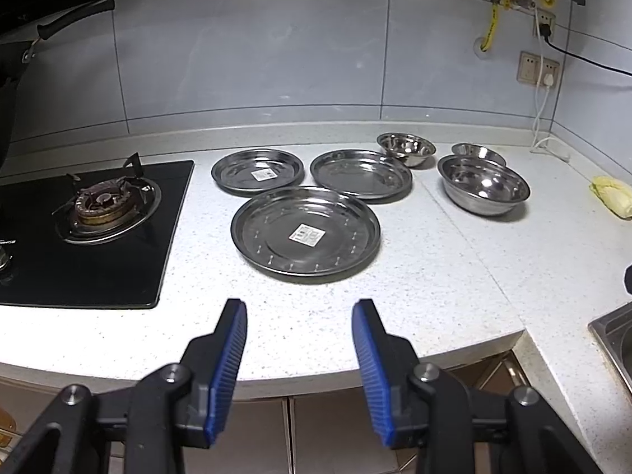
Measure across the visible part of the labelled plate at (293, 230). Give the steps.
True size ≈ 21.0 cm
Edge pixels: (231, 232), (380, 232)
Apparent size = 380 - 231 = 149 px
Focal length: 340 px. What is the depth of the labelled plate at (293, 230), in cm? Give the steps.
Depth = focal length · true size / apparent size = 340 · 21.0 / 149 = 47.9 cm
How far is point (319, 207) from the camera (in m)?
0.550
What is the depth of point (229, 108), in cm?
71.8
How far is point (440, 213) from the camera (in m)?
0.545
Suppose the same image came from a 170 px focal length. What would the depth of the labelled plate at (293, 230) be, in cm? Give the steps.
Depth = focal length · true size / apparent size = 170 · 21.0 / 149 = 24.0 cm
